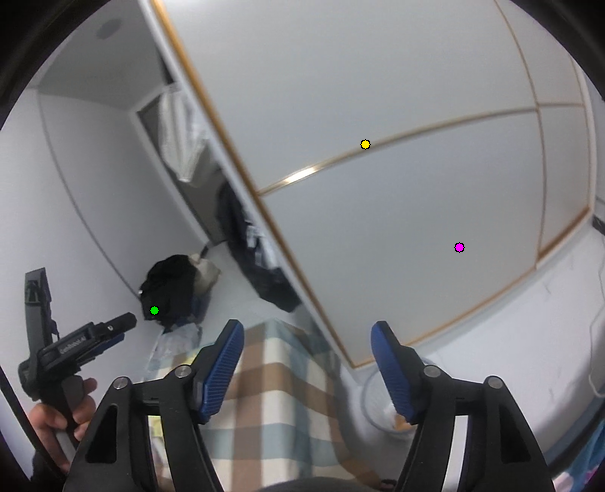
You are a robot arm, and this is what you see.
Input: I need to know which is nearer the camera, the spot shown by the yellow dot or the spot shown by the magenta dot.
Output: the spot shown by the yellow dot
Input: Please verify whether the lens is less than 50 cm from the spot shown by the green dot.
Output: no
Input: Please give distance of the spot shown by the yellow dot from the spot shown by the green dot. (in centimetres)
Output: 138.5 cm
